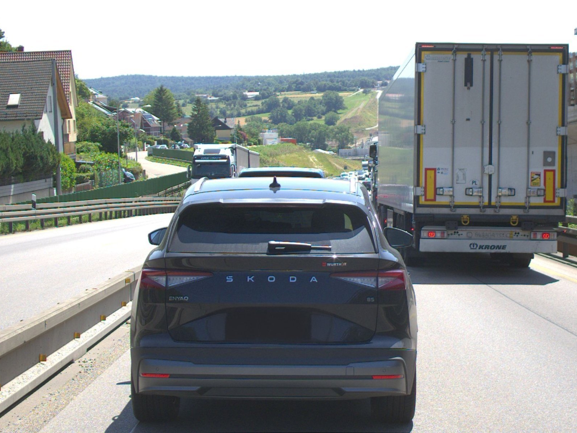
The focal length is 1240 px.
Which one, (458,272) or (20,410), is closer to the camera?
(20,410)

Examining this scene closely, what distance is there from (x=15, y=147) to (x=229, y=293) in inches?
2578

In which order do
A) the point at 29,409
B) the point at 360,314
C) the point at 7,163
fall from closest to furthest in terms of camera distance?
the point at 360,314, the point at 29,409, the point at 7,163

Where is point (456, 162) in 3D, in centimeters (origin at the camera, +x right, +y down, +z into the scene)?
(280, -89, 2060)

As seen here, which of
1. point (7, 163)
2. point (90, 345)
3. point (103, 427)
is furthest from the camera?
point (7, 163)

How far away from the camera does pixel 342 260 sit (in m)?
6.99

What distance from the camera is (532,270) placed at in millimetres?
23272

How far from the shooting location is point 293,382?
689cm

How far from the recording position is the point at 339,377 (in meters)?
6.85

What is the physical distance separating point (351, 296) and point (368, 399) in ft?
1.93

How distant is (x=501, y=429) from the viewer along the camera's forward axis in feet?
26.3

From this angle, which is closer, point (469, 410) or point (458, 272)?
point (469, 410)

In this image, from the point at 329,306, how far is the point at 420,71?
15969 mm

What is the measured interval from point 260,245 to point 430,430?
1858 mm

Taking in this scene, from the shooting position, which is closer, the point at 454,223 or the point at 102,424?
the point at 102,424

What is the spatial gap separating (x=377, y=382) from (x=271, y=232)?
104cm

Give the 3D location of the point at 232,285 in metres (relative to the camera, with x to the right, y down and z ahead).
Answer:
(-0.32, 0.39, 6.97)

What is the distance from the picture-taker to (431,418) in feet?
26.7

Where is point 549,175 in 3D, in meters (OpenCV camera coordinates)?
(4.35, -0.68, 20.55)

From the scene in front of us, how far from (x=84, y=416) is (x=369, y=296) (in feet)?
8.36

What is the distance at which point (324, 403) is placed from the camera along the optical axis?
23.2ft

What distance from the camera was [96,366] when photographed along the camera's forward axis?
35.8 feet

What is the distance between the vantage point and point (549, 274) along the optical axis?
22.2 meters
